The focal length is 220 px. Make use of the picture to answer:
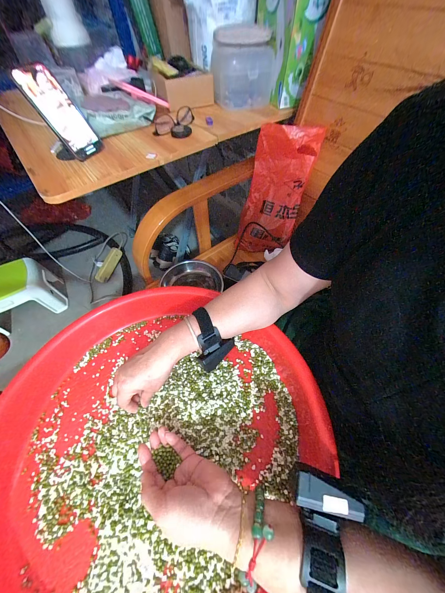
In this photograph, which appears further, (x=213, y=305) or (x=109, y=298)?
(x=109, y=298)

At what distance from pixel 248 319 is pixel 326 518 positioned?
9.54 inches

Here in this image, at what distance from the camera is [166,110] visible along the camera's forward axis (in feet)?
2.001

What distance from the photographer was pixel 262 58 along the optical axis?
1.929ft

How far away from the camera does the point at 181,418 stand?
1.138 ft

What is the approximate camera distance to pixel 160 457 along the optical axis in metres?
0.299

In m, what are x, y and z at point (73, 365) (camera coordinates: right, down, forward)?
(-0.311, 0.144, 0.456)

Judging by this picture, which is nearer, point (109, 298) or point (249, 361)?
point (249, 361)

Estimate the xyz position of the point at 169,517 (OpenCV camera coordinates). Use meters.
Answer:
(-0.054, 0.227, 0.224)

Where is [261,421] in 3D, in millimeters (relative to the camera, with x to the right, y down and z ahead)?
(65, 207, 363)

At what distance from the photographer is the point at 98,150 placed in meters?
0.529

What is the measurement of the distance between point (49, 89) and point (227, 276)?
560 millimetres

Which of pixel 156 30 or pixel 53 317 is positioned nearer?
pixel 156 30

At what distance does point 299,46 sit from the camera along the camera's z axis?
0.548 metres

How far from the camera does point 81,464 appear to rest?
0.353 m

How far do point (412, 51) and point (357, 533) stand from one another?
2.562 feet

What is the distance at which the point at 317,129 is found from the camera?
548 mm

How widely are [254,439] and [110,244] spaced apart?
128.5cm

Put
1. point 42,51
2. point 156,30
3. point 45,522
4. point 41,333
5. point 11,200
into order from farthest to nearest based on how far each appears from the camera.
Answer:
point 42,51
point 11,200
point 41,333
point 156,30
point 45,522

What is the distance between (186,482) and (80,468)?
20.1cm

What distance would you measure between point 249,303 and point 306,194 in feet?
1.511

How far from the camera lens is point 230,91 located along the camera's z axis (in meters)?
0.639

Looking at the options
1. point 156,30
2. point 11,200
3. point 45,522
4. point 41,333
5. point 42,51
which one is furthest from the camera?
point 42,51
